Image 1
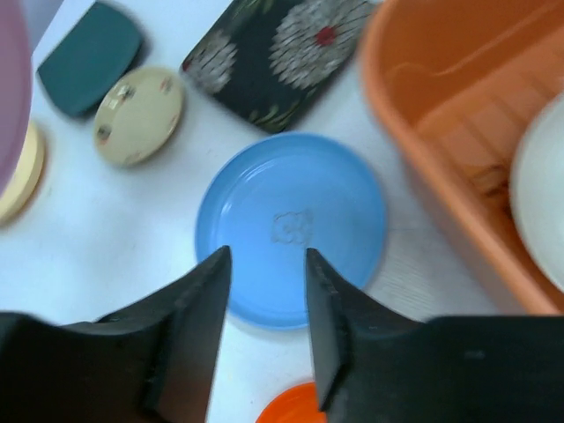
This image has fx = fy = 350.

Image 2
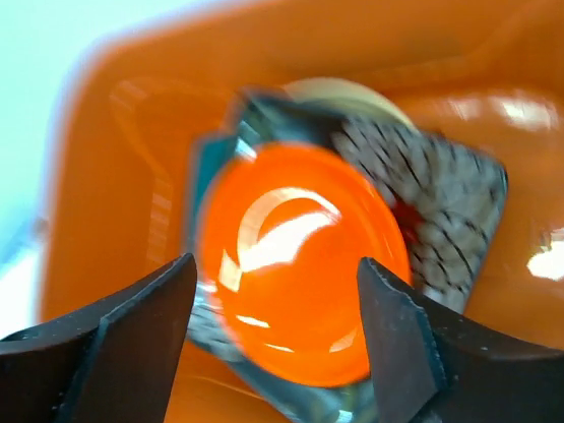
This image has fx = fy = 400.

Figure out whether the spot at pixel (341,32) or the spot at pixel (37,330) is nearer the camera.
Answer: the spot at pixel (37,330)
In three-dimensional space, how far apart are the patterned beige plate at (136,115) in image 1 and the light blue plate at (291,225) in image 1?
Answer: approximately 11.5 in
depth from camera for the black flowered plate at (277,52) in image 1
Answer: approximately 16.6 in
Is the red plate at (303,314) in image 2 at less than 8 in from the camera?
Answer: no
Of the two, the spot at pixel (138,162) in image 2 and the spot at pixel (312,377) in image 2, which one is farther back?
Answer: the spot at pixel (138,162) in image 2
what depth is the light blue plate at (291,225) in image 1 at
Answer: approximately 14.2 in
